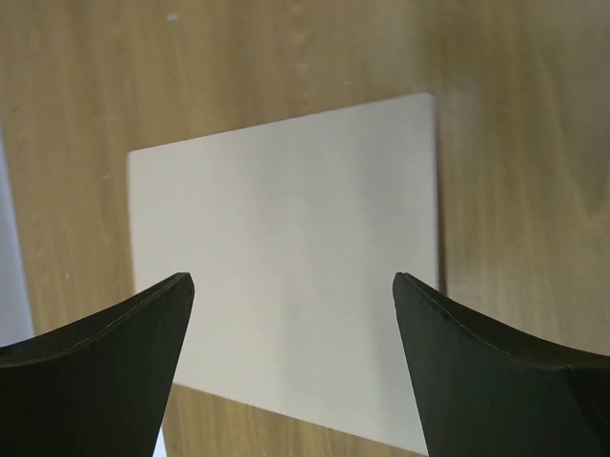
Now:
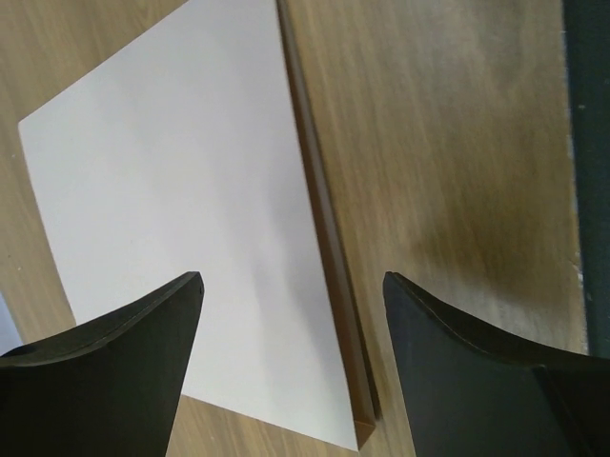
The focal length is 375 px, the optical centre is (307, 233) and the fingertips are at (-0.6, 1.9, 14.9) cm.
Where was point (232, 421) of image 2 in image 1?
[292, 429]
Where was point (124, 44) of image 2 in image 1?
[277, 119]
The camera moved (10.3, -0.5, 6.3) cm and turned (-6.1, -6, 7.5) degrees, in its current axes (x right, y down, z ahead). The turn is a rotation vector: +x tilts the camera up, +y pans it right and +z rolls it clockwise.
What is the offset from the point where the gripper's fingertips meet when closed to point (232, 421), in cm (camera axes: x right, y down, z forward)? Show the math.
In image 1: (292, 429)
Lens distortion: small
With the camera's turn undone = (292, 429) rotated by (6.1, 6, -7.5) degrees = (353, 379)
Parallax in x = 353 - 232 = 121 px
Pixels from centre = 353 - 307 = 46 px
Depth = (focal length · move right - pixels from centre · move ahead) / parallax = (375 · 10.3 - 46 · 6.3) / 121 = (3862.5 - 289.8) / 121 = 3572.7 / 121 = 29.5 cm
Right of the camera ≈ -6.0 cm
Down from the camera ≈ 15.0 cm
Offset = (right, down, depth) - fingertips = (-6.0, 15.0, 29.5) - (-0.6, 1.9, 14.9) = (-5.4, 13.1, 14.6) cm
If I closed now, would that point be between the fingertips? no
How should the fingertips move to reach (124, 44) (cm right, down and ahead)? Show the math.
In image 1: (277, 119)
Lens distortion: small
With the camera's turn undone = (277, 119) rotated by (6.1, 6, -7.5) degrees = (298, 77)
Parallax in x = 298 - 124 = 174 px
Pixels from centre = 298 - 307 = -9 px
Depth = (focal length · move right - pixels from centre · move ahead) / parallax = (375 · 10.3 - (-9) · 6.3) / 174 = (3862.5 - (-56.7)) / 174 = 3919.2 / 174 = 22.5 cm
Right of the camera ≈ -11.2 cm
Down from the camera ≈ -11.5 cm
Offset = (right, down, depth) - fingertips = (-11.2, -11.5, 22.5) - (-0.6, 1.9, 14.9) = (-10.6, -13.4, 7.6) cm
If I closed now, would that point be between the fingertips? no
